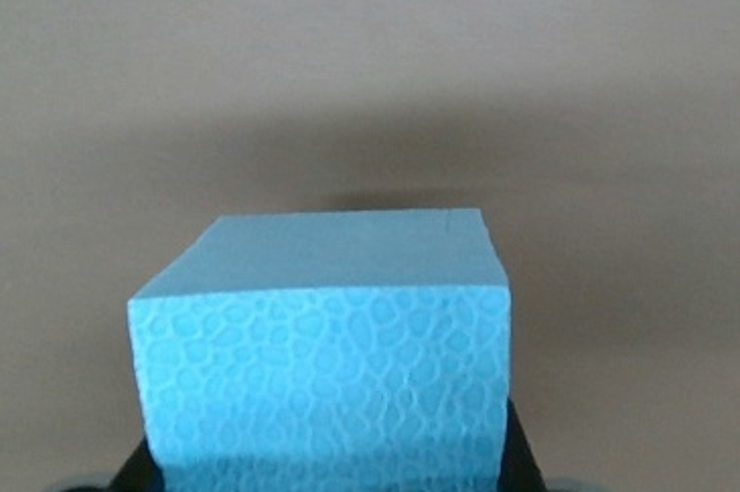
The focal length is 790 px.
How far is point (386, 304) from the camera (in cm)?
12.3
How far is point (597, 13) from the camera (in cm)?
24.1
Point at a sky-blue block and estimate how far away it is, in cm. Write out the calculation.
Location: (325, 351)
Edge pixels: (145, 418), (505, 409)
Span in pixels = sqrt((505 - 145)^2 + (418 - 409)^2) = 360 px
Physical span: about 5.8 cm
Depth = focal length * physical span / span in pixels = 790 * 5.8 / 360 = 12.7 cm
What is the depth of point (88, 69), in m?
0.247
